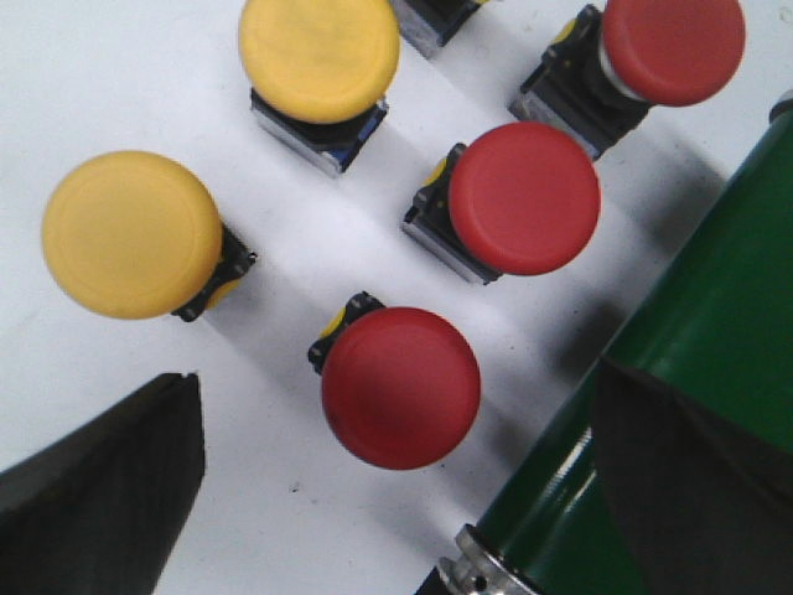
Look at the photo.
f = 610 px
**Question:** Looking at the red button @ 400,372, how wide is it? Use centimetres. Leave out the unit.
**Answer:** 3.7

